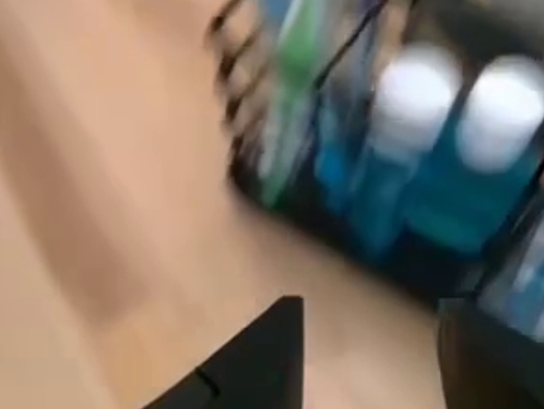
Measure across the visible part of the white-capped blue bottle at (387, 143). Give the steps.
Real size ≈ 1.9 cm
Endpoints: (367, 135), (423, 159)
Size in the image = √((423 − 367)² + (159 − 135)²) = 61 px
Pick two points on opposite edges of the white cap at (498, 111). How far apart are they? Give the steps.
Real size ≈ 2.2 cm
Endpoints: (470, 93), (532, 134)
Size in the image = √((532 − 470)² + (134 − 93)²) = 74 px
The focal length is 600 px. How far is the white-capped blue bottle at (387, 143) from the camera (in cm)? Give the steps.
Distance = focal length × real size ÷ size in the image = 600 × 1.9 ÷ 61 = 18.7 cm
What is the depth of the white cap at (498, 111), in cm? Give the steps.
Distance = focal length × real size ÷ size in the image = 600 × 2.2 ÷ 74 = 17.8 cm
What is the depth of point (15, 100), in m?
0.30
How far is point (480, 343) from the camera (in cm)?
8.5
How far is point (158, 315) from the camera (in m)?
0.25
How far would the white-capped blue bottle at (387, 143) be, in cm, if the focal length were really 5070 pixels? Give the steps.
Distance = focal length × real size ÷ size in the image = 5070 × 1.9 ÷ 61 = 157.9 cm
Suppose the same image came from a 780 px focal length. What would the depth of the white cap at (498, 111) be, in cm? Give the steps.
Distance = focal length × real size ÷ size in the image = 780 × 2.2 ÷ 74 = 23.2 cm
